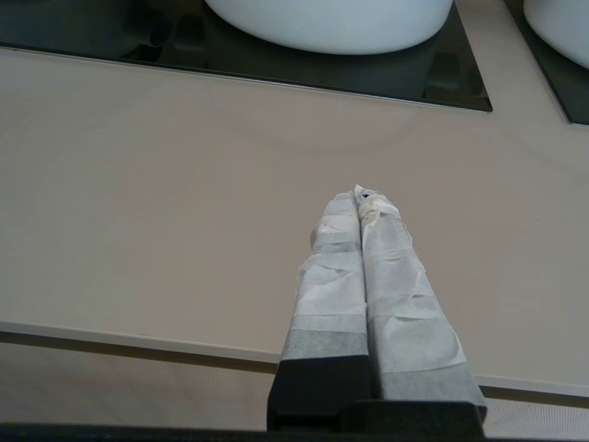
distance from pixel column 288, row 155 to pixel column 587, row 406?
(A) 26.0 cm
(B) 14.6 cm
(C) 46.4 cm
A
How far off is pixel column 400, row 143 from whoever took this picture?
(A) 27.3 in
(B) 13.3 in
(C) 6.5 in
B
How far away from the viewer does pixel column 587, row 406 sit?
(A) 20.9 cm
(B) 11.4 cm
A
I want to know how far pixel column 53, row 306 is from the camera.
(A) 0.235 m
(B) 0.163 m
A
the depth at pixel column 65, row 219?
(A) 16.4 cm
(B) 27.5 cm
B
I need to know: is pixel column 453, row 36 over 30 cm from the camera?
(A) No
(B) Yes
B
